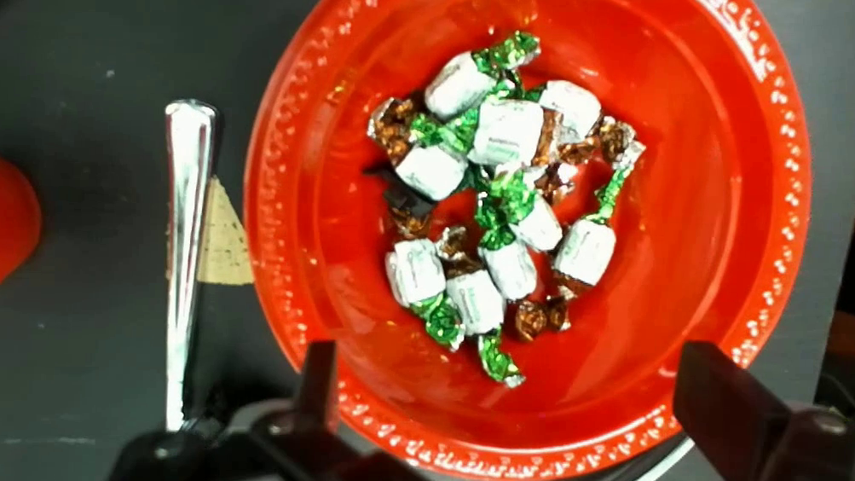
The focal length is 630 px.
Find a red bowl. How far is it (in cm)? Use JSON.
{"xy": [667, 47], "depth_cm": 19.8}
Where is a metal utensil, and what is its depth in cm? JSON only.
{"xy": [190, 115], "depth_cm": 21.2}
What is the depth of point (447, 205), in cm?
22.8
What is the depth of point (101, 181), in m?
0.219
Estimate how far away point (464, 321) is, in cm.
22.4
